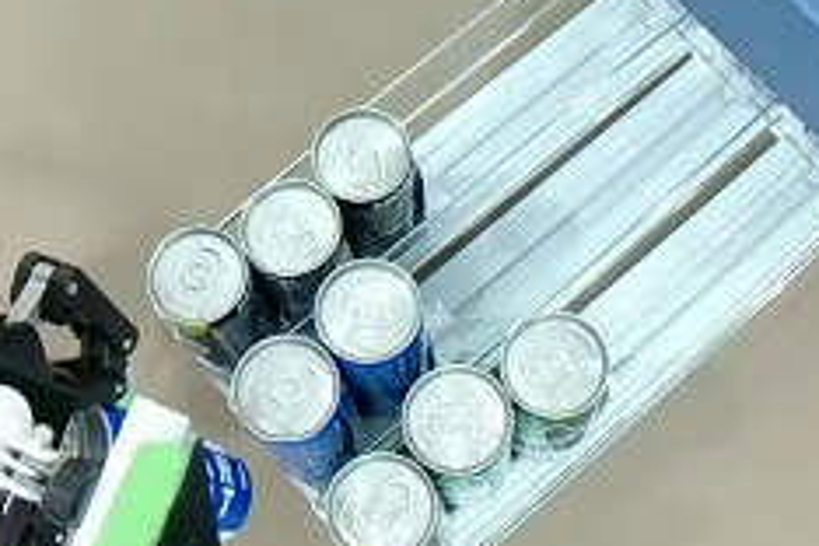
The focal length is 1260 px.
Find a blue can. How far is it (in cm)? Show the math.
Location: (369, 320)
Opposite edges: (337, 358), (417, 308)
Size in the image = sqrt((417 - 337)**2 + (358 - 308)**2) = 94 px
True size ~ 4.5 cm
Distance = focal length * true size / size in the image = 1260 * 4.5 / 94 = 60.3 cm
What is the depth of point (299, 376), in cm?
57.5
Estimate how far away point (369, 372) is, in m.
0.590
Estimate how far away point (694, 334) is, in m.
0.727
